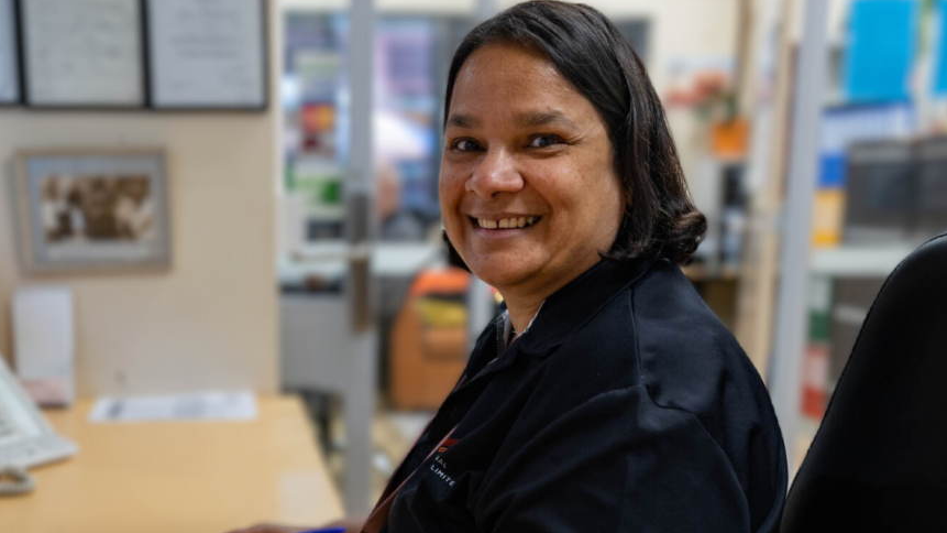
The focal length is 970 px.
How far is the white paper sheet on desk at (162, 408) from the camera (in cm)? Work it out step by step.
Endpoints: (93, 407), (256, 405)
Actual size ≈ 35.4 cm
Size in the image = √((256 - 93)² + (407 - 405)²) = 163 px
Distance = focal length × actual size / size in the image = 970 × 35.4 / 163 = 210.7 cm
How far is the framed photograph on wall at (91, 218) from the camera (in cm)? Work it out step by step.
Endpoints: (15, 211), (169, 211)
Actual size ≈ 33.7 cm
Size in the image = 169 - 15 = 154 px
Distance = focal length × actual size / size in the image = 970 × 33.7 / 154 = 212.3 cm
